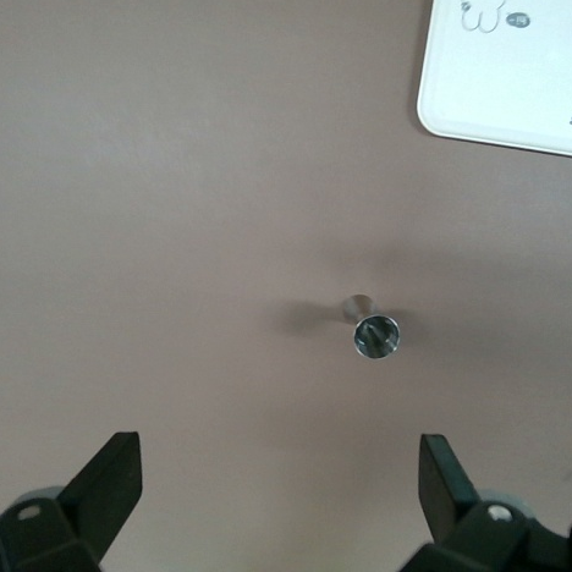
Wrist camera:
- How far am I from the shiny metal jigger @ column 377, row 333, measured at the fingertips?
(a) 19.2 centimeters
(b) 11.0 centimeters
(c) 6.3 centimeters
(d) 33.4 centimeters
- d
